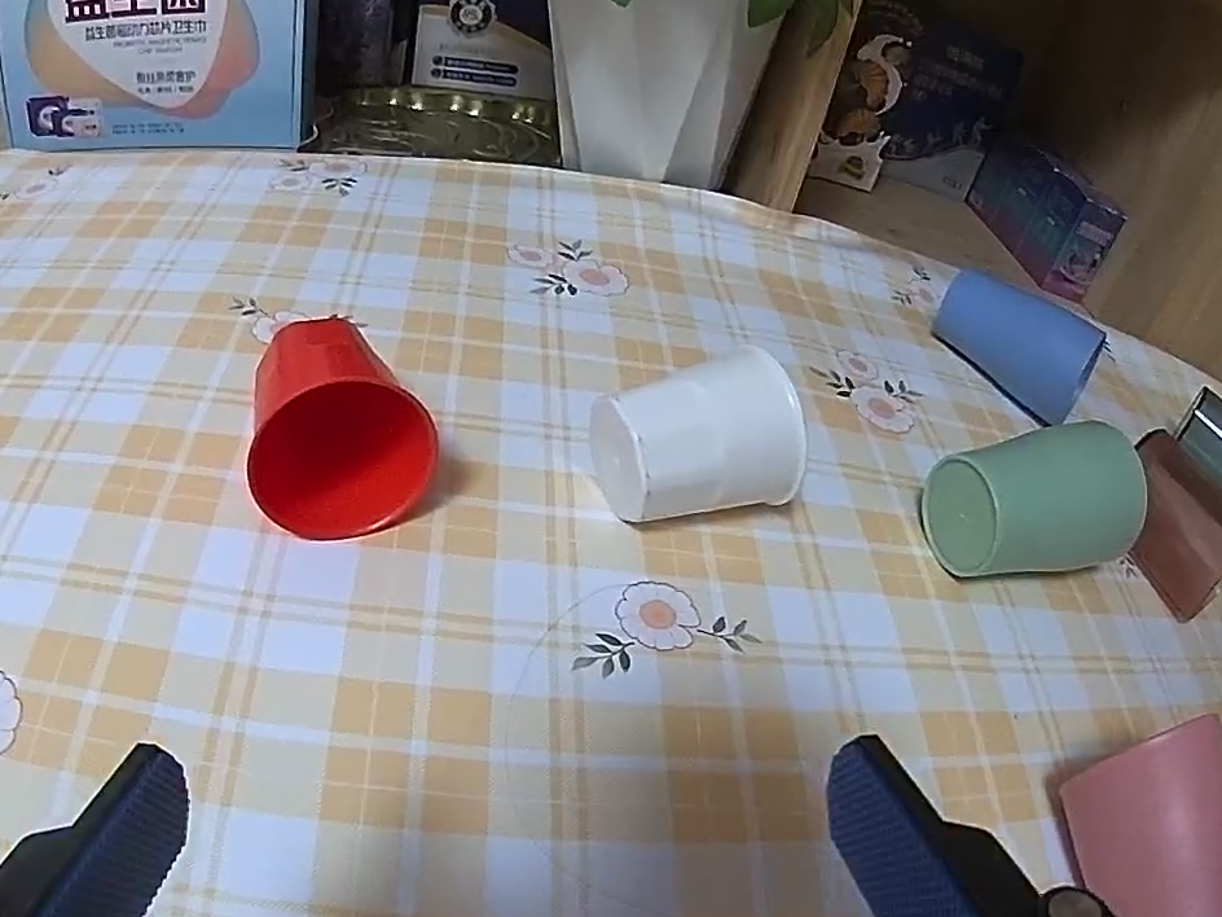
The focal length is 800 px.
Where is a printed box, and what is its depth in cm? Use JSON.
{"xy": [153, 14], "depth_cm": 47.3}
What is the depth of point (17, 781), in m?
0.201
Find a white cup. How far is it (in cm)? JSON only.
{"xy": [697, 451], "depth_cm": 27.7}
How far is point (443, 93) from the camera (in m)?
0.663
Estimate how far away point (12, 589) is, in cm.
24.6
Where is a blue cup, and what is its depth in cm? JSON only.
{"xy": [1020, 341], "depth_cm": 40.2}
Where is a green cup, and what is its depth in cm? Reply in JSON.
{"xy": [1033, 500], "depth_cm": 28.2}
